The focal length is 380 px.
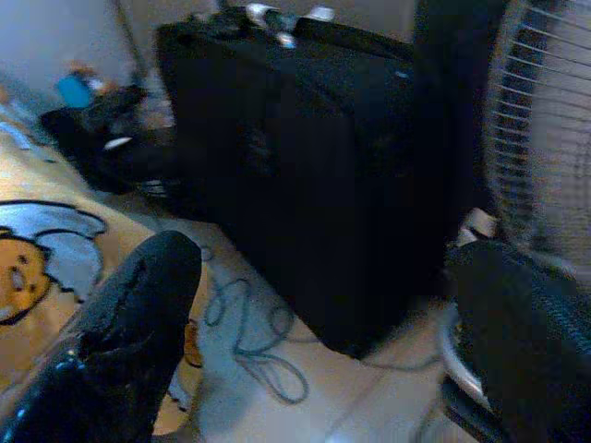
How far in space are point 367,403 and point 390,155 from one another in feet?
1.832

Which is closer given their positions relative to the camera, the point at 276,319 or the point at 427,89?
the point at 427,89

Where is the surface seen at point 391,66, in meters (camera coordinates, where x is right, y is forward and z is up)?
(0.137, 0.537, 0.217)

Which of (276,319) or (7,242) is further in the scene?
(276,319)

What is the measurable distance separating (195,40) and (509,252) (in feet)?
2.603

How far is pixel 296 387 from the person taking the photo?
2.730ft

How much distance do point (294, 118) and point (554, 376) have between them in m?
0.519

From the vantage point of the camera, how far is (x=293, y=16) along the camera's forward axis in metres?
0.694

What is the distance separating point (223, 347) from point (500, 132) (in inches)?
30.73

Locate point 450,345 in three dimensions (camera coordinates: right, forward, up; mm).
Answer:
(177, 428, -147)

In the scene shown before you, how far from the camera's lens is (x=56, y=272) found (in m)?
0.470

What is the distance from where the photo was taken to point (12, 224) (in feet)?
1.417

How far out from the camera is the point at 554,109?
0.283 m

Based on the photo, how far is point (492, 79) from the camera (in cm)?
31.7

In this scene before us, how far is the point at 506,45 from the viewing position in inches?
11.64

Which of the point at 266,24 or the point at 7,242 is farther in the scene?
the point at 266,24

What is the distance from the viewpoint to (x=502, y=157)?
1.112 feet

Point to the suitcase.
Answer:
[306, 167]
